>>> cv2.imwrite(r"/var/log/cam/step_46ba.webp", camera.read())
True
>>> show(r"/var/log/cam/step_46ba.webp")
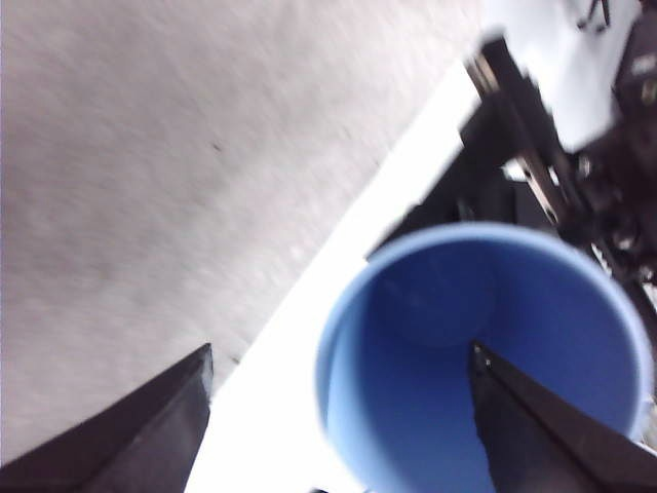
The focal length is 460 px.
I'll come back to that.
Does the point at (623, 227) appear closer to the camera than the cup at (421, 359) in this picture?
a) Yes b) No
a
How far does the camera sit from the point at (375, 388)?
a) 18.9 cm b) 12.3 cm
a
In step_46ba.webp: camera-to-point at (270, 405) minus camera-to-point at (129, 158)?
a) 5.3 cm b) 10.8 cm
a
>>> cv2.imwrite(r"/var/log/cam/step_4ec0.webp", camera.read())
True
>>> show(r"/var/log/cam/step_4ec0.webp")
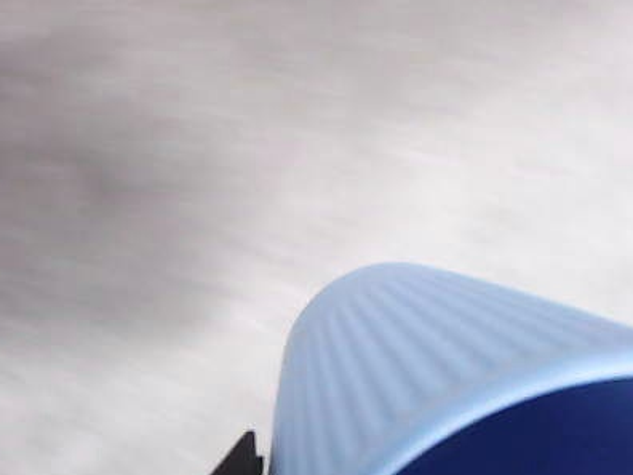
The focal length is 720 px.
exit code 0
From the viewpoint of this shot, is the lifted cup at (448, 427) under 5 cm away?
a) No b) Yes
a
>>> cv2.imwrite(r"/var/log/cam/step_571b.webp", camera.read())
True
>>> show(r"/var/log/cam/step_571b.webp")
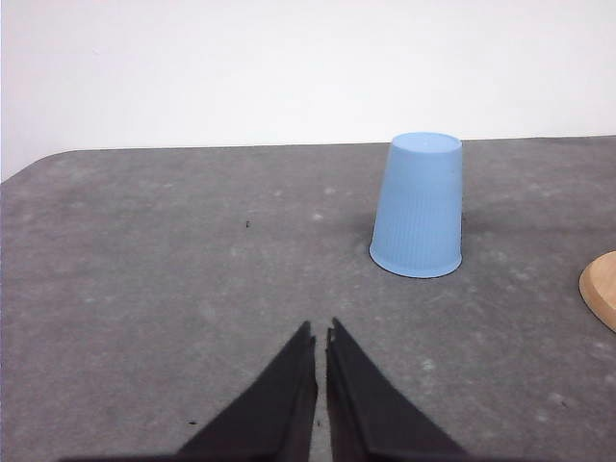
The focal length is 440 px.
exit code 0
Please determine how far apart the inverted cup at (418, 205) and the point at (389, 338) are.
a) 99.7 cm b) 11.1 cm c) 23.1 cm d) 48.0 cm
b
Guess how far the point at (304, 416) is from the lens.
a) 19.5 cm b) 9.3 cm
b
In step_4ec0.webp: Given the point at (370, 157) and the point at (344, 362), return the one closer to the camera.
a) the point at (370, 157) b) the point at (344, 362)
b
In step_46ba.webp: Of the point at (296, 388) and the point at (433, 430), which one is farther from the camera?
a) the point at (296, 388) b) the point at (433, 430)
a
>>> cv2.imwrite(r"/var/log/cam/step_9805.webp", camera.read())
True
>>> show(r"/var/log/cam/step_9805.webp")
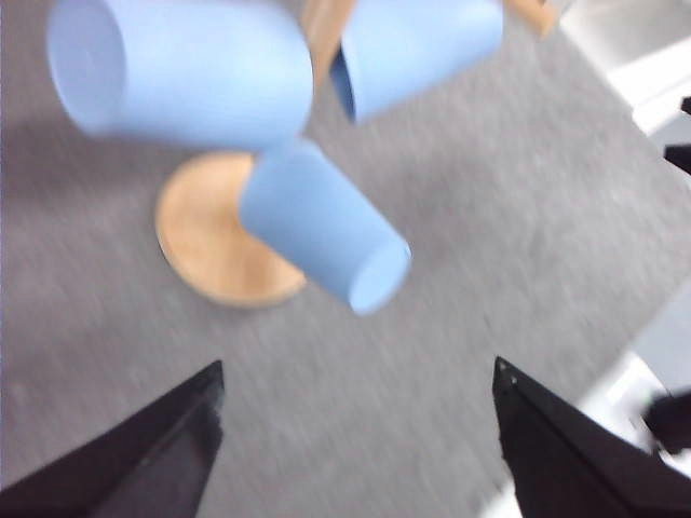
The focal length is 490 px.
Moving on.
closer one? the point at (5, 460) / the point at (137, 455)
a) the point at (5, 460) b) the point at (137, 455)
b
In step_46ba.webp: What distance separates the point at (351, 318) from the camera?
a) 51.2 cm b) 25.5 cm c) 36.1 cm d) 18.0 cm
d
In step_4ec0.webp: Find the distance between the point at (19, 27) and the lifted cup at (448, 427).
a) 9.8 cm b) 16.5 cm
b
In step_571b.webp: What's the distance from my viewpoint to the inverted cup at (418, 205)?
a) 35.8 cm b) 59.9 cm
a
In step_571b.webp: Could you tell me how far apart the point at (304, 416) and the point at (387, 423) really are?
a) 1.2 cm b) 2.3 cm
b
